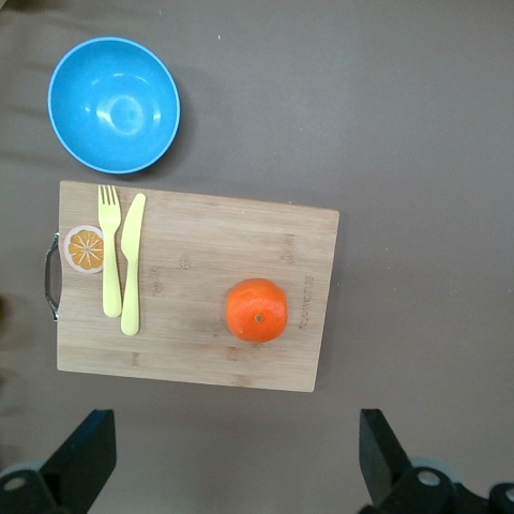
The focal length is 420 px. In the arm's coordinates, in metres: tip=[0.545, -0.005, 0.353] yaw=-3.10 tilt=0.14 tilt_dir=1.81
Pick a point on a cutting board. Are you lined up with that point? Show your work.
Cutting board: at (205, 243)
Going straight down, the gripper lands at: (248, 249)
Error right in the image ≈ -0.051 m
Error up in the image ≈ 0.008 m
Image right, in the arm's axes = (cos(yaw), sin(yaw)) = (cos(-3.10), sin(-3.10)) = (-0.999, -0.042)
Image up, in the arm's axes = (-sin(yaw), cos(yaw)) = (0.042, -0.999)
Move = error right × image right + error up × image up = -0.051 × (-0.999, -0.042) + 0.008 × (0.042, -0.999) = (0.051, -0.006) m
New position = tip + move = (0.545, -0.005) + (0.051, -0.006) = (0.596, -0.011) m
Length of the move = √(0.051² + (-0.006)²) = 0.051 m
Lined up (within 0.02 m)? 0.051 ≥ 0.02, so no
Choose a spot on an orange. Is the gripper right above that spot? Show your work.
Orange: at (257, 304)
Going straight down, the gripper lands at: (248, 249)
Error right in the image ≈ 0.010 m
Error up in the image ≈ -0.050 m
Image right, in the arm's axes = (cos(yaw), sin(yaw)) = (cos(-3.10), sin(-3.10)) = (-0.999, -0.042)
Image up, in the arm's axes = (-sin(yaw), cos(yaw)) = (0.042, -0.999)
Move = error right × image right + error up × image up = 0.010 × (-0.999, -0.042) + (-0.050) × (0.042, -0.999) = (-0.012, 0.050) m
New position = tip + move = (0.545, -0.005) + (-0.012, 0.050) = (0.533, 0.045) m
Length of the move = √((-0.012)² + 0.050²) = 0.051 m
Lined up (within 0.02 m)? 0.051 ≥ 0.02, so no
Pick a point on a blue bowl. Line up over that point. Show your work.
Blue bowl: at (112, 99)
Going straight down, the gripper lands at: (248, 249)
Error right in the image ≈ -0.146 m
Error up in the image ≈ 0.175 m
Image right, in the arm's axes = (cos(yaw), sin(yaw)) = (cos(-3.10), sin(-3.10)) = (-0.999, -0.042)
Image up, in the arm's axes = (-sin(yaw), cos(yaw)) = (0.042, -0.999)
Move = error right × image right + error up × image up = -0.146 × (-0.999, -0.042) + 0.175 × (0.042, -0.999) = (0.153, -0.169) m
New position = tip + move = (0.545, -0.005) + (0.153, -0.169) = (0.698, -0.174) m
Length of the move = √(0.153² + (-0.169)²) = 0.228 m
Lined up before the move (within 0.02 m)? 0.228 ≥ 0.02, so no
